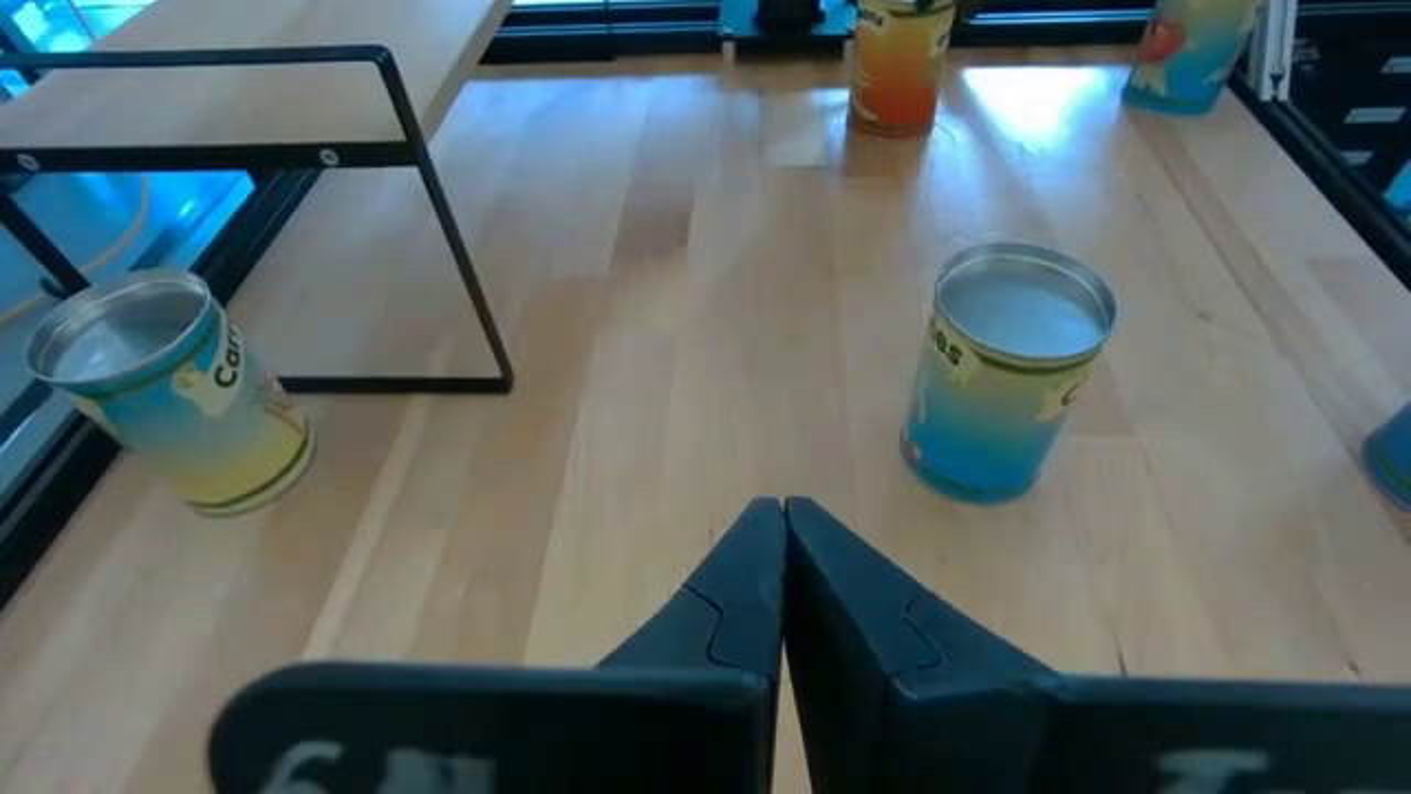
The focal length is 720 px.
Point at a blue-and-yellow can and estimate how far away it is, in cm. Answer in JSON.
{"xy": [1004, 373], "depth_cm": 26.6}
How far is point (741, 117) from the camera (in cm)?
56.5
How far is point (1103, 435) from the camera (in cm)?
35.0
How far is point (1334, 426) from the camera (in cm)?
34.9
